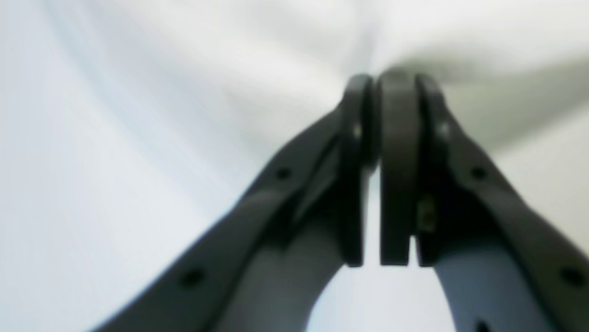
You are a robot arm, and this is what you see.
### Who's farther from the camera here, the point at (271,38) or the point at (194,282)? Use a full sentence.
From the camera's viewpoint, the farther of the point at (271,38) and the point at (194,282) is the point at (271,38).

### How do the point at (122,138) and the point at (396,305) compare, which is closer to the camera? Use a full sentence.
Looking at the point at (122,138) and the point at (396,305), what sits nearer the lens is the point at (396,305).

### Estimate depth: the point at (240,81). (Unit: inches) No need to be exact. Use a full sentence.
The camera is separated from the point at (240,81) by 7 inches.

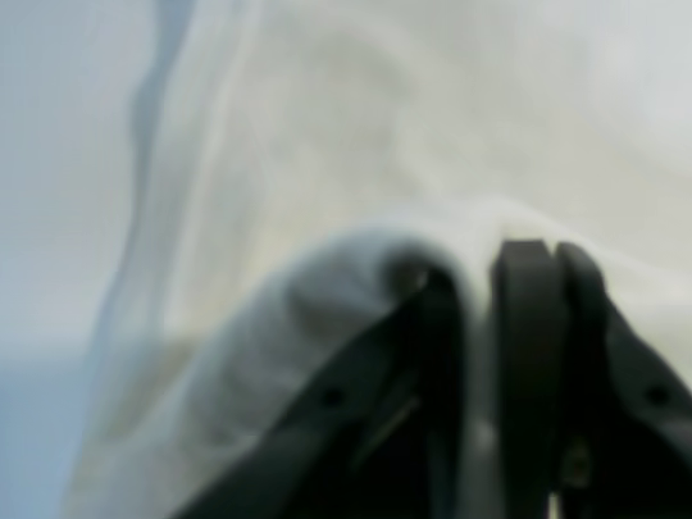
### Who's farther from the camera here, the point at (115,155) or the point at (349,394)? Use a full sentence.
From the camera's viewpoint, the farther of the point at (115,155) and the point at (349,394) is the point at (115,155).

### How do the point at (7,305) and the point at (28,1) compare, which is closer to the camera? Use a full sentence.
Looking at the point at (7,305) and the point at (28,1), what sits nearer the lens is the point at (7,305).

### Estimate depth: the point at (122,410). (Unit: inches) No need to be exact. Use a full sentence.
The camera is separated from the point at (122,410) by 7 inches.

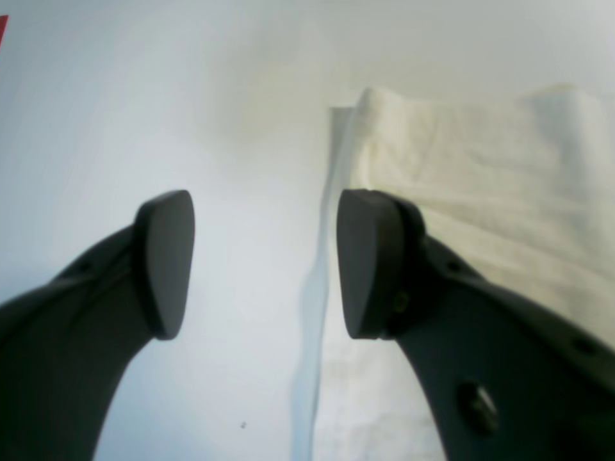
### Who's farther from the camera here, the point at (500,349) or the point at (425,199)? Use a full sentence.
From the camera's viewpoint, the farther of the point at (500,349) and the point at (425,199) is the point at (425,199).

### How do the point at (203,47) and the point at (508,132) compare, which is closer to the camera? Use a full sentence.
Looking at the point at (203,47) and the point at (508,132), what sits nearer the lens is the point at (508,132).

### Estimate depth: the point at (132,168). (Unit: inches) No need to be exact. Use a full sentence.
The camera is separated from the point at (132,168) by 9 inches.

